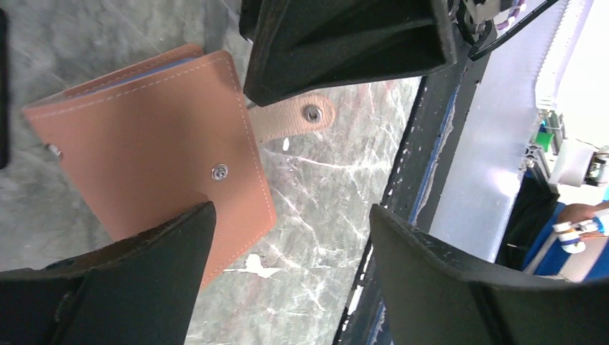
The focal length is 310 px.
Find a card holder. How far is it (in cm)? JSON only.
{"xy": [153, 138], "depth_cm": 12.2}
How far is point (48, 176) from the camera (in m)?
0.12
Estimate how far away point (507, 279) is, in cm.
6.4
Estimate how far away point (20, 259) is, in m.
0.12
